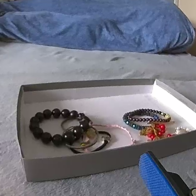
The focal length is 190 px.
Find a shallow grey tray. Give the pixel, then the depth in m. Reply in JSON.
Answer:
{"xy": [96, 167], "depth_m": 0.185}

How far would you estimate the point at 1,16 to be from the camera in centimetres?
85.9

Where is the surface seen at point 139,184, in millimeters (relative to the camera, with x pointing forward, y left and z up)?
(186, -49, -93)

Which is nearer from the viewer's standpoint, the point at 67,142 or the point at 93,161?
the point at 93,161

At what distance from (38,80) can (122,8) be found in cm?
89.9

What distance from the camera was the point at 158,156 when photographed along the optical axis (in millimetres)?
220

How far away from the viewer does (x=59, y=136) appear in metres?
0.227

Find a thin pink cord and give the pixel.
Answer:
(121,129)

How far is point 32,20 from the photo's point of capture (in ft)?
2.973

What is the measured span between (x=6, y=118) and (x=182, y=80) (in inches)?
20.80

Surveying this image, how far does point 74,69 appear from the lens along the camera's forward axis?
533 mm

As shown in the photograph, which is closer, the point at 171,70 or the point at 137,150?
the point at 137,150

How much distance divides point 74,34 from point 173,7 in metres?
0.698

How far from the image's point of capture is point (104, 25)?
0.988 meters

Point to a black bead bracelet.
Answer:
(49, 125)

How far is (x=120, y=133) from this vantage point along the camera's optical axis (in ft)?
0.885

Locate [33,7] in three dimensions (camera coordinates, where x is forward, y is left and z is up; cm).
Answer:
(108.4, 41.0, 61.8)

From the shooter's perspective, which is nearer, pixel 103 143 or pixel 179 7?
pixel 103 143

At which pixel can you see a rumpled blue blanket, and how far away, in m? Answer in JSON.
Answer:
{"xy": [87, 25], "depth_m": 0.959}

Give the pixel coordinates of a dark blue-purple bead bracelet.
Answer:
(144, 117)

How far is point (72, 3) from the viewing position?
109.8cm

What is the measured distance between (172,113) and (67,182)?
24.7 centimetres
